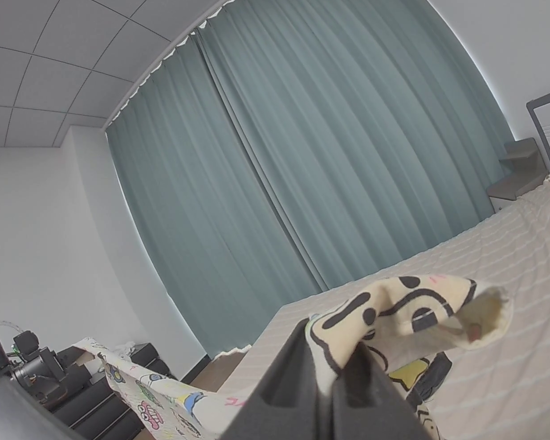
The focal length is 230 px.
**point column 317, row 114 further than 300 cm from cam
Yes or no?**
No

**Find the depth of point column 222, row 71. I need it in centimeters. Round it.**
Looking through the camera, point column 222, row 71 is about 170 cm away.

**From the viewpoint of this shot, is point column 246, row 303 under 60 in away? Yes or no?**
No

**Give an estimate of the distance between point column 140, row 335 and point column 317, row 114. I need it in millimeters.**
A string stretched from point column 140, row 335 to point column 317, row 114 would measure 2483 mm.

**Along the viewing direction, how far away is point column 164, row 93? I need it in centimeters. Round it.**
The depth of point column 164, row 93 is 198 cm.

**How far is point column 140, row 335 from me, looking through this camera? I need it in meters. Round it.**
Point column 140, row 335 sits 2.00 m from the camera.

